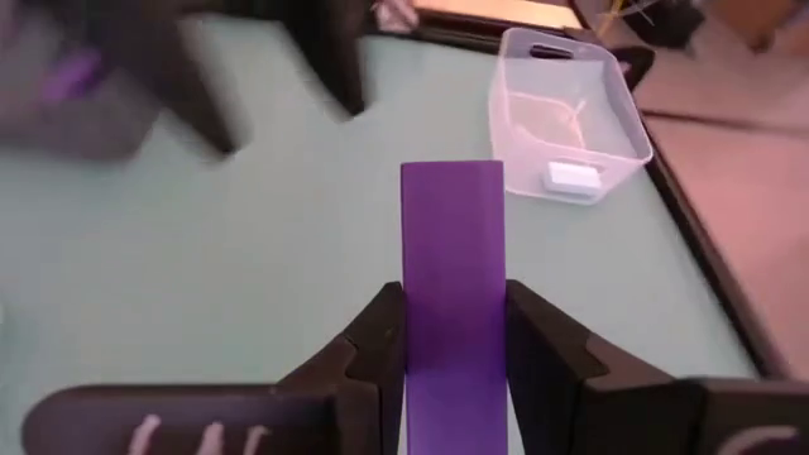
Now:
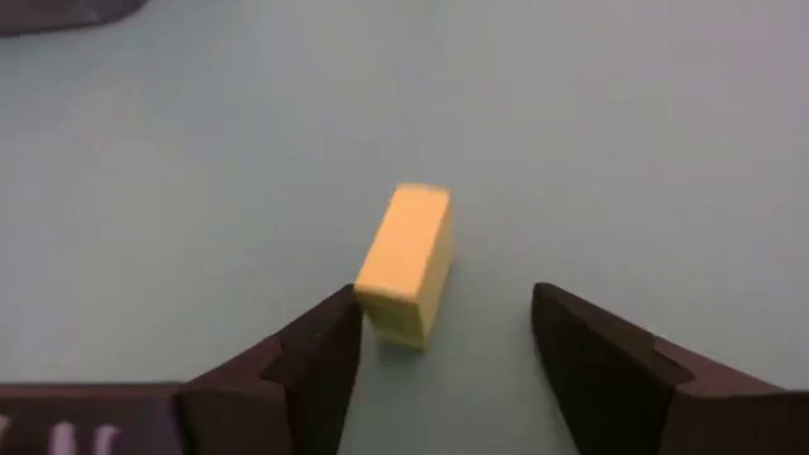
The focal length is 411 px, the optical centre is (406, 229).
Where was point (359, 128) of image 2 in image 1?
[284, 301]
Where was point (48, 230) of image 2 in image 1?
[97, 344]
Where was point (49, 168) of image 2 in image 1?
[89, 294]
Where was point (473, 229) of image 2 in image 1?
hidden
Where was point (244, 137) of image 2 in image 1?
[217, 294]
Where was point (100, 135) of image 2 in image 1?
[121, 272]
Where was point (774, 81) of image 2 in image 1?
hidden
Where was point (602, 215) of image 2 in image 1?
hidden
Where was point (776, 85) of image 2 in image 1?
hidden
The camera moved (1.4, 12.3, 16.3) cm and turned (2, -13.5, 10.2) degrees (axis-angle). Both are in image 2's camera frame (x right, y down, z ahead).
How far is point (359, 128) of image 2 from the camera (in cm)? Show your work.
In image 1: (284, 301)
Lens distortion: small
Corrected for the turn = (284, 301) rotated by (-2, 13.5, -10.2) degrees = (399, 324)
Shift in y = 324 - 128 = 196 px
Pixels from centre = 324 - 229 = 95 px
Depth = (focal length · move down - pixels from centre · move ahead) / shift = (411 · 12.3 - 95 · 16.3) / 196 = (5055.3 - 1548.5) / 196 = 3506.8 / 196 = 17.9 cm
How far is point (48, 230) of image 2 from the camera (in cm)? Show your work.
In image 1: (97, 344)
Lens distortion: small
Corrected for the turn = (97, 344) rotated by (-2, 13.5, -10.2) degrees = (247, 383)
Shift in x = 247 - 48 = 199 px
Pixels from centre = 247 - 406 = -159 px
Depth = (focal length · move right - pixels from centre · move ahead) / shift = (411 · 1.4 - (-159) · 16.3) / 199 = (575.4 - (-2591.7)) / 199 = 3167.1 / 199 = 15.9 cm
